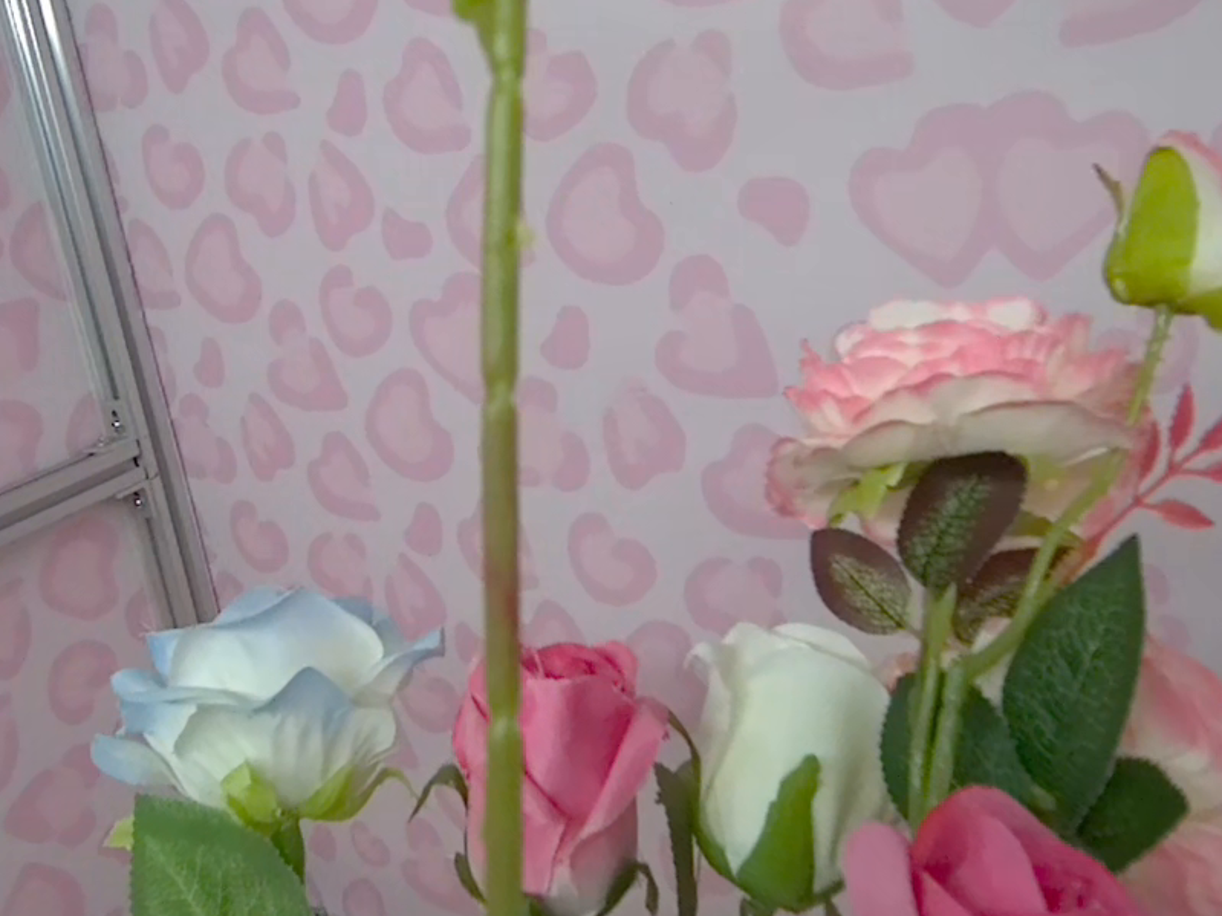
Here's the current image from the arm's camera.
camera range to the white rose at (793, 687):
0.236 meters
width (the white rose at (793, 687)):
0.038 meters
